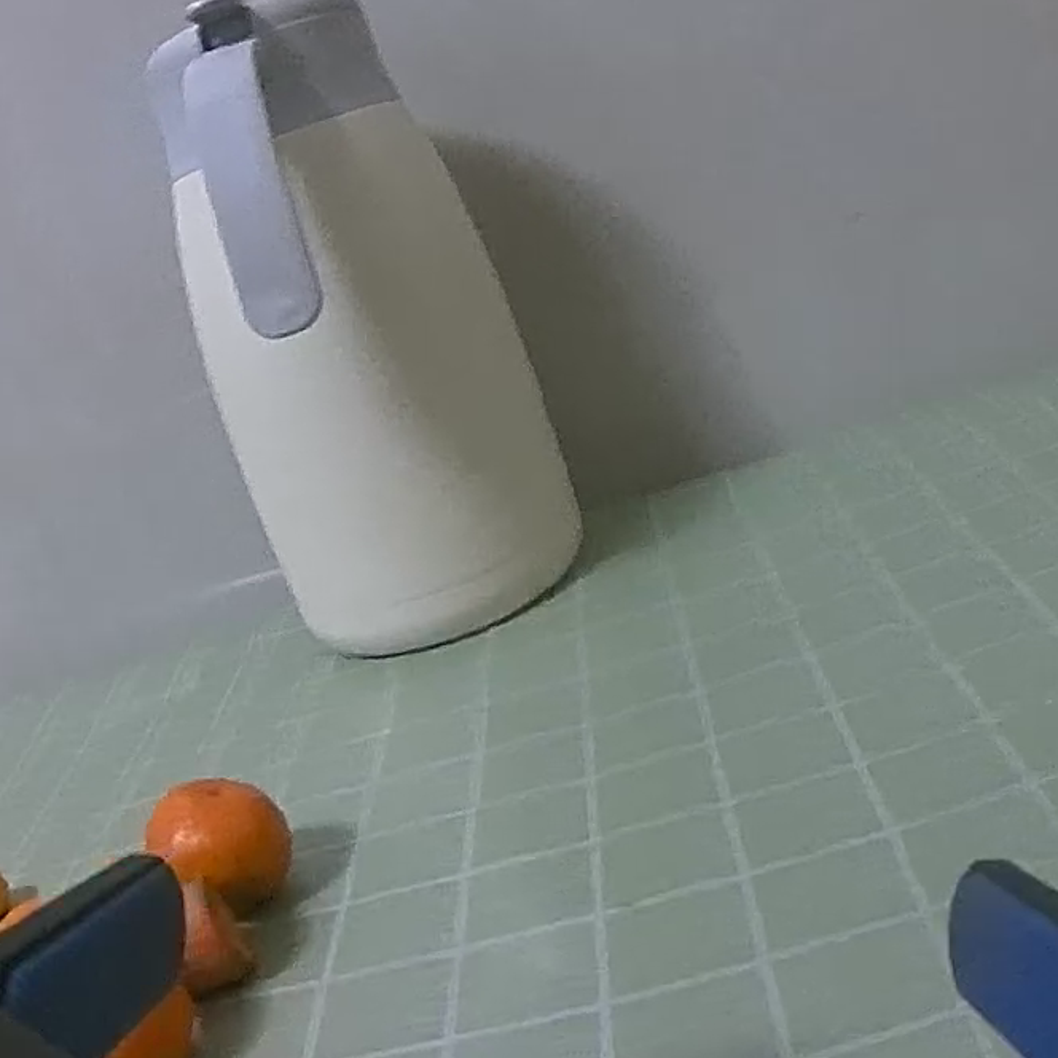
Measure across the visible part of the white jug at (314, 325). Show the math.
Actual size ≈ 11.9 cm
Edges: (207, 366), (487, 260)
Size in the image = √((487 − 207)² + (366 − 260)²) = 299 px
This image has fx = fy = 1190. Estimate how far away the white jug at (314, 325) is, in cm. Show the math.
Depth = focal length × actual size ÷ size in the image = 1190 × 11.9 ÷ 299 = 47.4 cm
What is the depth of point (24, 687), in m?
0.612
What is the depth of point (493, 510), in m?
0.470
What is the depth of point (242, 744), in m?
0.449
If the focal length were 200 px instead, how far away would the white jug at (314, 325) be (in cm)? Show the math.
Depth = focal length × actual size ÷ size in the image = 200 × 11.9 ÷ 299 = 8.0 cm
